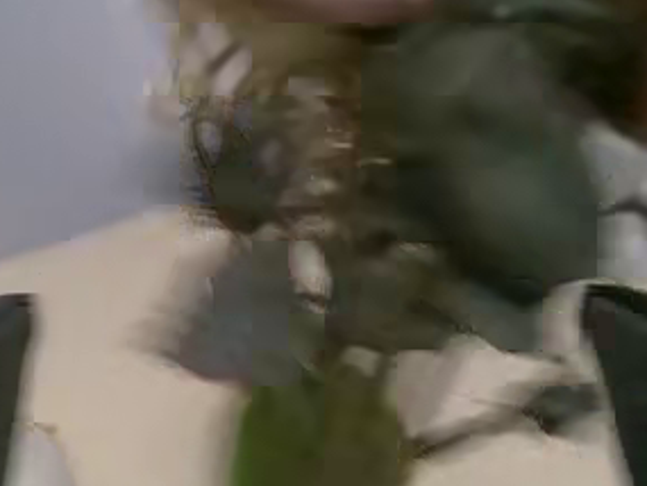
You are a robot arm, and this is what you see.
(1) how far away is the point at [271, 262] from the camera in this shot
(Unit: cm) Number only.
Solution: 11.3
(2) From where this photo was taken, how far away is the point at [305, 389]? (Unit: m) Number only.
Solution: 0.116
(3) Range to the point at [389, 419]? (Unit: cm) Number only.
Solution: 12.9
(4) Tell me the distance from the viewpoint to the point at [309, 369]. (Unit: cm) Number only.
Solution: 11.4
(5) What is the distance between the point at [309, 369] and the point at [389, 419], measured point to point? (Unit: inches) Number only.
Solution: 0.8
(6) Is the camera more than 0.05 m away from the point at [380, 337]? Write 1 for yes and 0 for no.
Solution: 1
